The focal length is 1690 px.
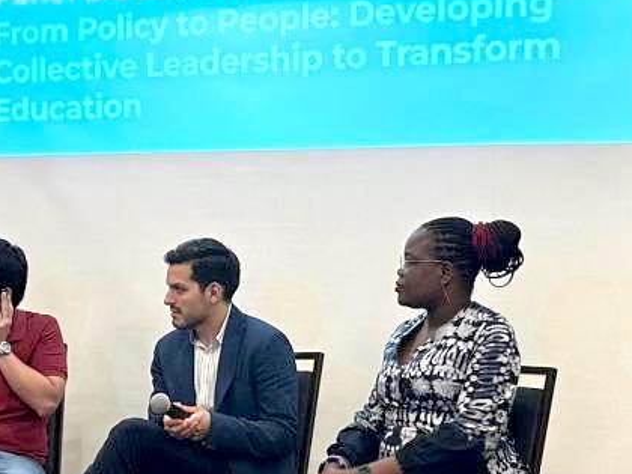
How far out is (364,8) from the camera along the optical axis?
512 cm

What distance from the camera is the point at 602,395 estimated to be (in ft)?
15.8

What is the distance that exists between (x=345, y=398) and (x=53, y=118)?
1326 mm

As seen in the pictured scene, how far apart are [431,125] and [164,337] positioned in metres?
1.04

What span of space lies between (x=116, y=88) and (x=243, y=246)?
0.67 m

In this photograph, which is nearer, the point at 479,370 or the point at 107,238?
the point at 479,370

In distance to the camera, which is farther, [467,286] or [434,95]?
[434,95]

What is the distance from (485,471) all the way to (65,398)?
6.14ft

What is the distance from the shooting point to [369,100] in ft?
16.7

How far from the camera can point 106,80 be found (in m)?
5.38

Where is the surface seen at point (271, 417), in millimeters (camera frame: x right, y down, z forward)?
(-114, 469, 4378)

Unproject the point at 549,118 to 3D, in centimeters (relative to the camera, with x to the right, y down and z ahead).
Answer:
(66, -33, 491)

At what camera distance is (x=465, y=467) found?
3.92 m

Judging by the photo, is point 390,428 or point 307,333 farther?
point 307,333

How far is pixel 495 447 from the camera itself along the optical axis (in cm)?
399

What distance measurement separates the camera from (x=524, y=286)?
4900 millimetres

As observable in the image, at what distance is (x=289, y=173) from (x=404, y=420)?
48.7 inches

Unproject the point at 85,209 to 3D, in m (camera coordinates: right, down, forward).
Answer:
(-0.74, -0.09, 5.36)

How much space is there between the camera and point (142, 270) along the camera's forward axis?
5.29 meters

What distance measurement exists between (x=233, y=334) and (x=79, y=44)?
1397 millimetres

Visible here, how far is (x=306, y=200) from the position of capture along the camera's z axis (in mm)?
5126
